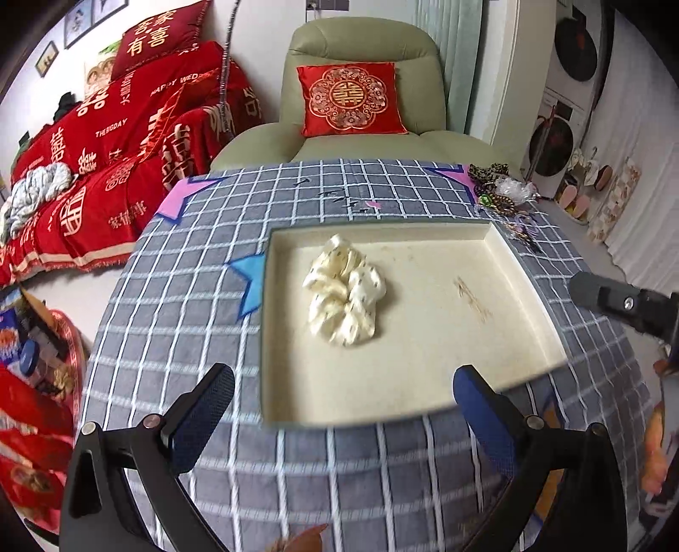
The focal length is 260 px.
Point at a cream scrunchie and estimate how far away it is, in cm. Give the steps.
Position in the image: (347, 286)
Edges: (329, 341), (355, 249)
Apparent size = √((355 - 329)² + (341 - 249)²) = 96 px
Actual size ≈ 8.7 cm
Distance from the camera = focal length · actual size / apparent size = 260 · 8.7 / 96 = 23.6 cm
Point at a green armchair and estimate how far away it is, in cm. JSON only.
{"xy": [423, 91], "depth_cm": 89.2}
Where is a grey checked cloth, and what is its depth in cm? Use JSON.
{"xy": [413, 483], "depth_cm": 15.6}
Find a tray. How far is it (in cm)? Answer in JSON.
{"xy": [498, 326], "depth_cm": 24.2}
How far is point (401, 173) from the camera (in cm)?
44.3
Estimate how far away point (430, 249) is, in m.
0.310
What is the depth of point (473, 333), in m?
0.237
